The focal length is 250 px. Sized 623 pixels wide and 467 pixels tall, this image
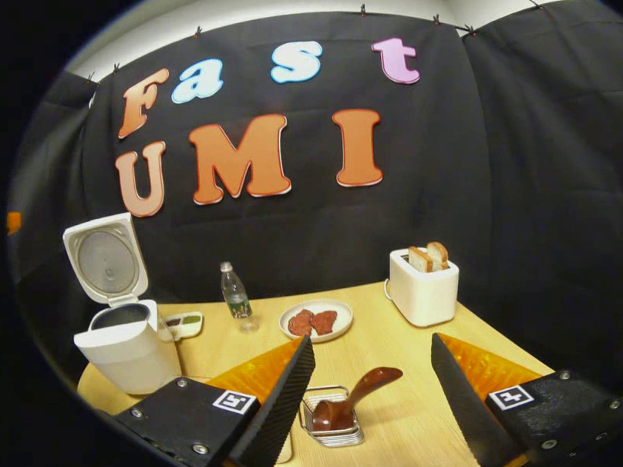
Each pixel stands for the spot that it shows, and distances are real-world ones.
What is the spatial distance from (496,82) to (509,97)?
0.111 meters

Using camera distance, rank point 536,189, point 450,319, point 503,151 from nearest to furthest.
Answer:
point 450,319 → point 536,189 → point 503,151

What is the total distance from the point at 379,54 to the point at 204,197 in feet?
2.817

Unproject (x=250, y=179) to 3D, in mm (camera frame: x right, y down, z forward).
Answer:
(-200, -190, 762)

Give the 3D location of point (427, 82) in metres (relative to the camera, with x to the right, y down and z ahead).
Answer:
(0.397, -0.655, 0.690)

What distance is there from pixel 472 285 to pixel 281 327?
0.756 metres

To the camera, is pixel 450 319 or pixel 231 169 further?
pixel 231 169

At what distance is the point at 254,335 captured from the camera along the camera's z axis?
565 mm

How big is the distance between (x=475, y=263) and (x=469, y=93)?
802mm

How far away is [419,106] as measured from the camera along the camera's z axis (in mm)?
710

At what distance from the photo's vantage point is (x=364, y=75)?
2.256 feet

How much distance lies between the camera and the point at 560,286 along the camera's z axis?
0.448m

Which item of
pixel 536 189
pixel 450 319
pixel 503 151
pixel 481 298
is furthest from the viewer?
pixel 481 298

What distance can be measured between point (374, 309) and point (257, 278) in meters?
0.422

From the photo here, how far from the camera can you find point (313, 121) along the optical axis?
72.4 cm

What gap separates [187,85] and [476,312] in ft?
5.141

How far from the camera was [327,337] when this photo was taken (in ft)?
1.600

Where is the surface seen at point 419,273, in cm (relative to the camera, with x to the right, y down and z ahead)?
(20.8, 9.2, 44.5)

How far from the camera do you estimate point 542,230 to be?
52.6cm

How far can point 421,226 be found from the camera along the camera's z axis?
0.782 m

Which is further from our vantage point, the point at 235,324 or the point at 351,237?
the point at 351,237

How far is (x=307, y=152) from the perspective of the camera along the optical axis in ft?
2.439

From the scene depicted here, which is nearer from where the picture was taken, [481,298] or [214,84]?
[214,84]
